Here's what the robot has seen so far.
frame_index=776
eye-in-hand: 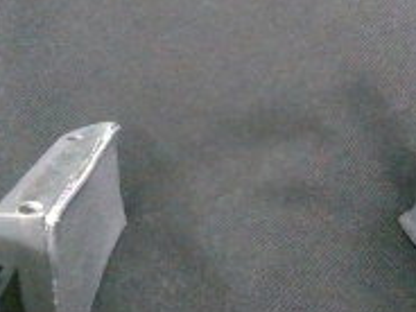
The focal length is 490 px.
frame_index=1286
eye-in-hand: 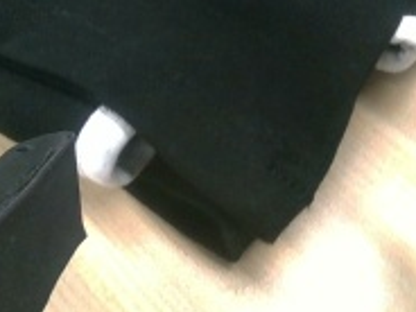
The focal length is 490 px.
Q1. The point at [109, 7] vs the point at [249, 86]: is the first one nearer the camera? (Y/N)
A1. N.

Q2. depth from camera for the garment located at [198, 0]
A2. Around 14.7cm.

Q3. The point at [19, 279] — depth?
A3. Around 7.3cm.

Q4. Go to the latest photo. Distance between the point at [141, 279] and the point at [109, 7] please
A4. Around 8.3cm.

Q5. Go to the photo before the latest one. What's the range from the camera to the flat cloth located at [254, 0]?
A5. Around 16.0cm.

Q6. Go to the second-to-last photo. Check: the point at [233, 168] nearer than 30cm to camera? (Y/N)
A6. Y.

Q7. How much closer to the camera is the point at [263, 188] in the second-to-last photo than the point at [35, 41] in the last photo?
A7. 2.4cm.

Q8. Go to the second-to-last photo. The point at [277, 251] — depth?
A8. Around 11.0cm.

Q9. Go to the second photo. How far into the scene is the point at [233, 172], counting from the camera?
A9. Around 11.5cm.

